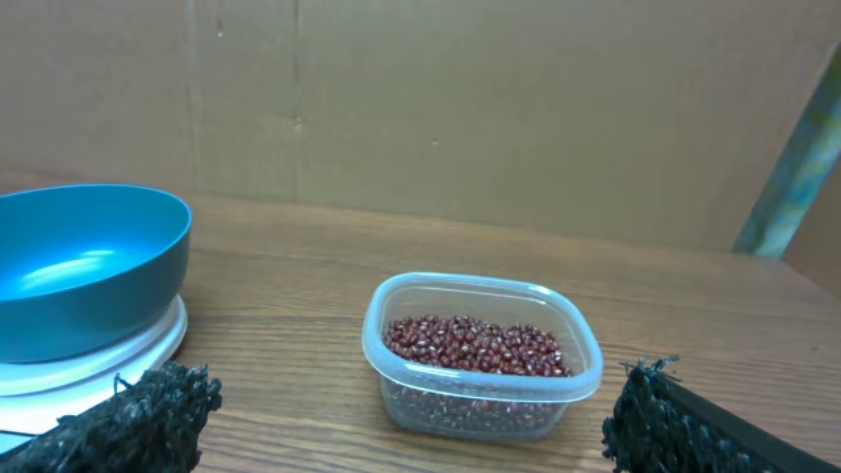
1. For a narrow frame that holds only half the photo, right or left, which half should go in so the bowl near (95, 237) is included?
left
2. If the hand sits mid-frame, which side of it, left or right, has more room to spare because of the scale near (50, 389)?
right
